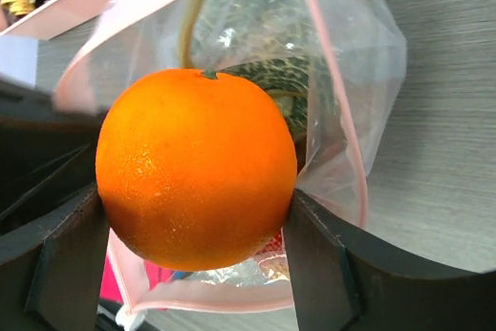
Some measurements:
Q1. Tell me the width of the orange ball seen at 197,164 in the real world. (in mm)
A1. The width of the orange ball seen at 197,164 is 68 mm.

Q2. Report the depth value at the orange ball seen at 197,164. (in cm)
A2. Relative to the camera, the orange ball seen at 197,164 sits at a depth of 11.3 cm.

